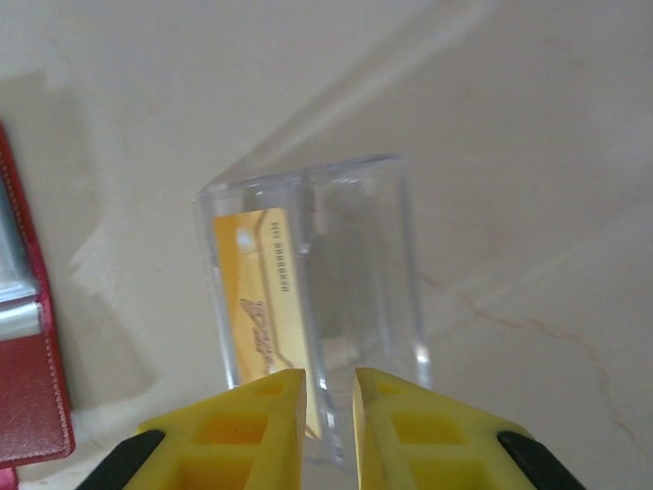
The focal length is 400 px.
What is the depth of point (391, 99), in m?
0.174
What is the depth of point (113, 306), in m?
0.186
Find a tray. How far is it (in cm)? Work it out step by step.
Location: (398, 265)
Endpoints: (219, 332), (418, 304)
Apparent size = sqrt((418 - 219)^2 + (332 - 304)^2) = 201 px
Physical size: about 9.3 cm
Distance = focal length * physical size / apparent size = 400 * 9.3 / 201 = 18.5 cm
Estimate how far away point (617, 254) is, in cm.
18.2
